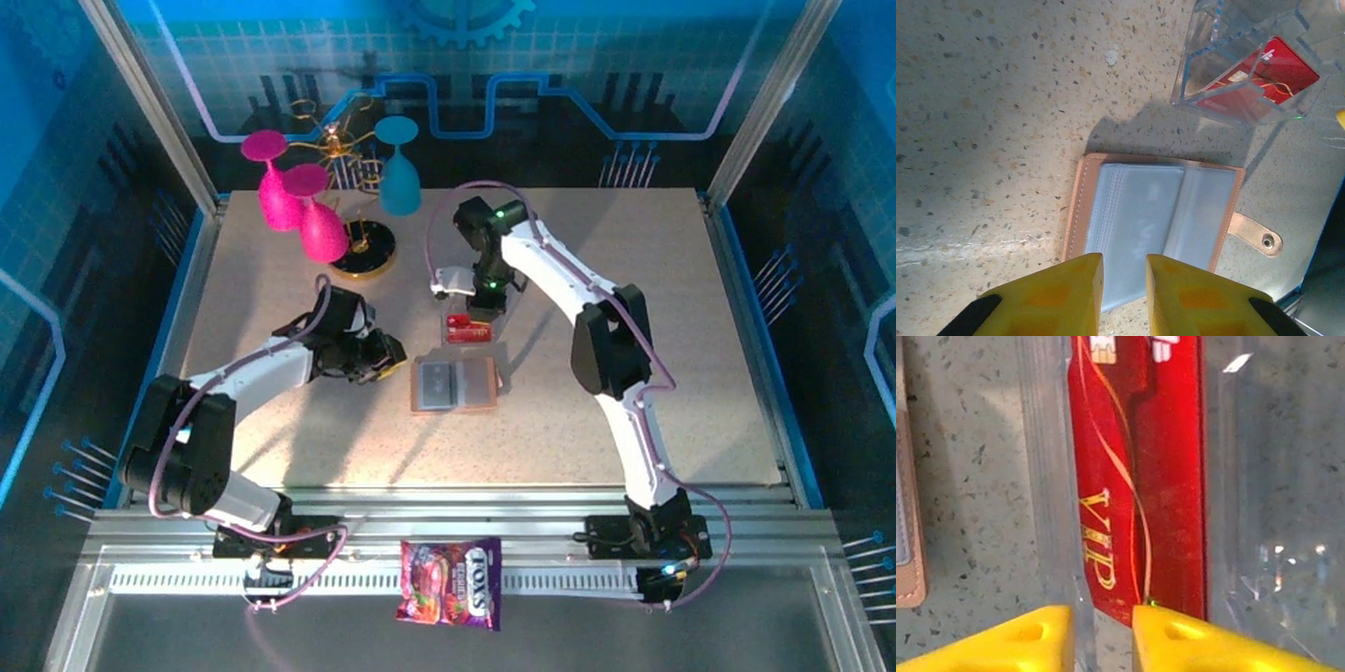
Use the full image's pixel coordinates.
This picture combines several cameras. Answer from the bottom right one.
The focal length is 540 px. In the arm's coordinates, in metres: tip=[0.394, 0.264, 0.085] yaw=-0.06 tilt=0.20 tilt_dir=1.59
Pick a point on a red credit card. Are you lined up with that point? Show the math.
Red credit card: pixel (1140, 496)
Where the gripper would land: (1103, 545)
Offset right in the picture: about 0.008 m
Offset up in the picture: about 0.014 m
Picture right, in the arm's axes = (cos(yaw), sin(yaw)) = (cos(-0.06), sin(-0.06)) = (0.998, -0.060)
Picture up, in the arm's axes = (-sin(yaw), cos(yaw)) = (0.060, 0.998)
Move = offset right * picture right + offset up * picture up = 0.008 * (0.998, -0.060) + 0.014 * (0.060, 0.998) = (0.009, 0.013) m
New position = tip + move = (0.394, 0.264) + (0.009, 0.013) = (0.403, 0.277) m
Distance to move = sqrt(0.009^2 + 0.013^2) = 0.016 m
Lined up (within 0.02 m)? 0.016 < 0.02, so yes
